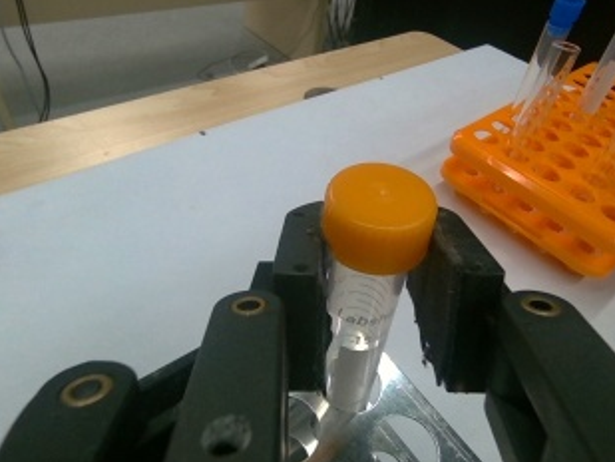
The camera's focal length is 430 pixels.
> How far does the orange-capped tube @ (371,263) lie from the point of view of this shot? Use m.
The distance from the camera to the orange-capped tube @ (371,263) is 0.086 m.
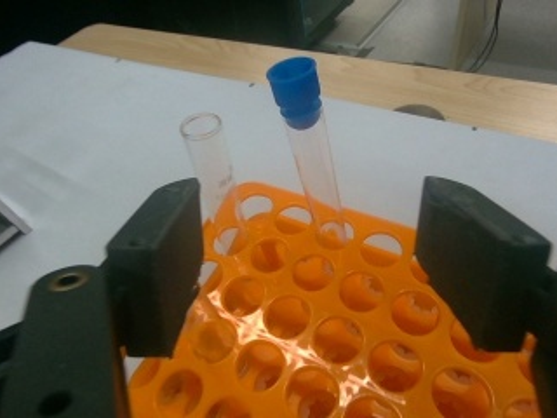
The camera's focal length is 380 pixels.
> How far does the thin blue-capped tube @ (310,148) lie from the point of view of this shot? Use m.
The distance from the camera to the thin blue-capped tube @ (310,148) is 0.139 m.
